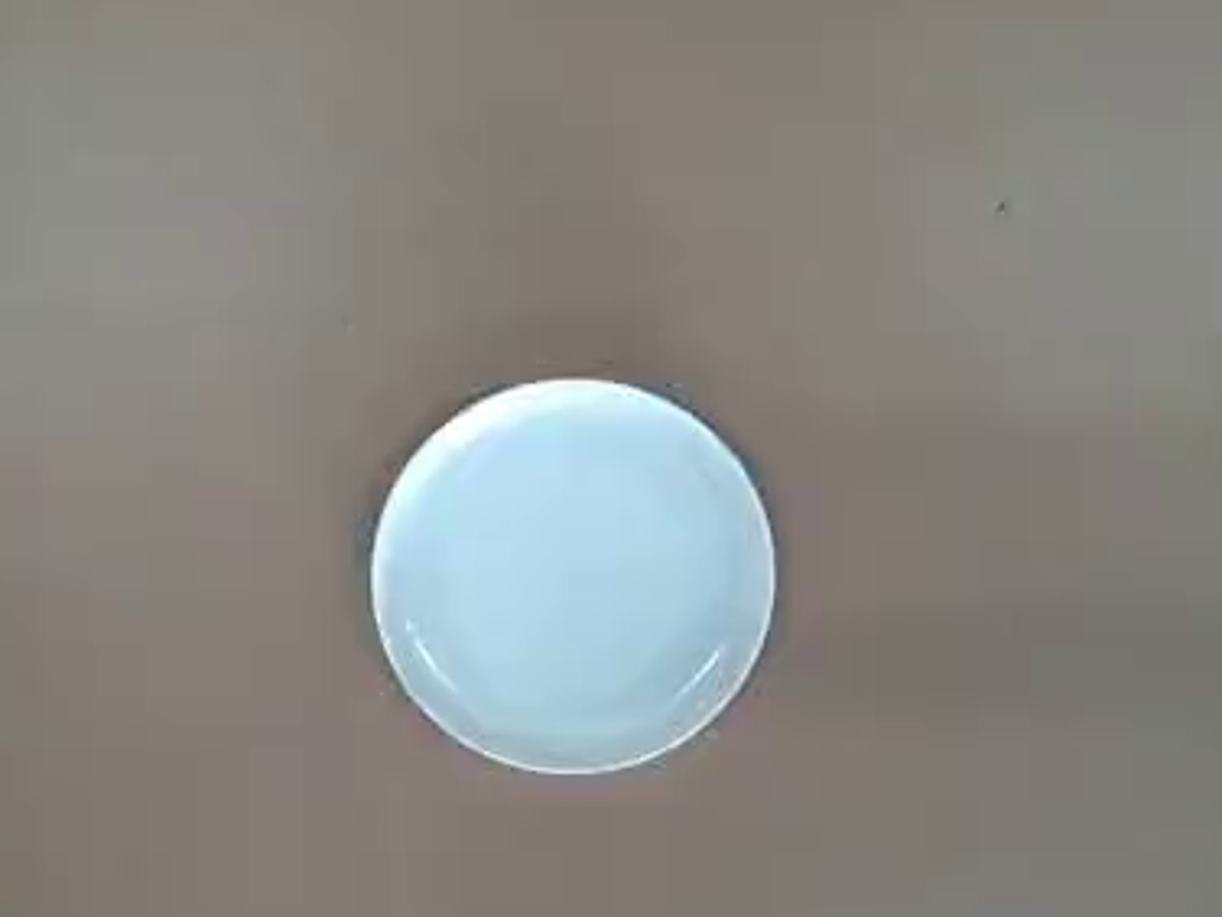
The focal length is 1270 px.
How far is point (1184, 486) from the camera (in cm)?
59.5
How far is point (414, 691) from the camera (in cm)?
60.0
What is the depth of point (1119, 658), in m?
0.614
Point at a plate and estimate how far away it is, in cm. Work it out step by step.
Location: (570, 541)
Opposite edges: (372, 577), (775, 577)
Apparent size = 775 - 372 = 403 px
True size ~ 18.8 cm
Depth = focal length * true size / apparent size = 1270 * 18.8 / 403 = 59.2 cm
